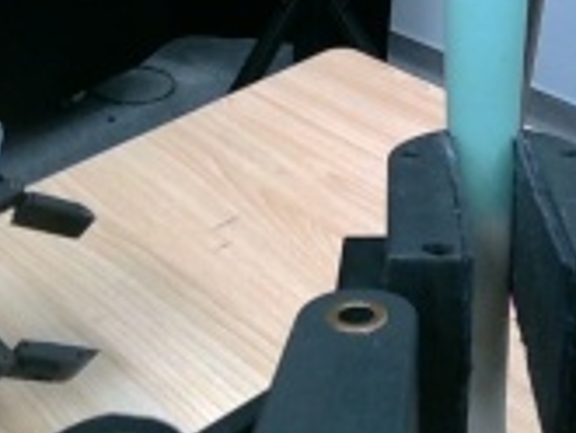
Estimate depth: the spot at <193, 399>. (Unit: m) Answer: 0.472 metres
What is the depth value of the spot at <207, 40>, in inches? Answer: 83.7 inches
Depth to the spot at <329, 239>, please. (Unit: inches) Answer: 22.6 inches
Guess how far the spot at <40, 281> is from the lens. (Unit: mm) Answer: 556 millimetres
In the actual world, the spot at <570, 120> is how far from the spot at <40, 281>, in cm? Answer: 144.7 centimetres
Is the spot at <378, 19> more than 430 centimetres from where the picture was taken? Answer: no
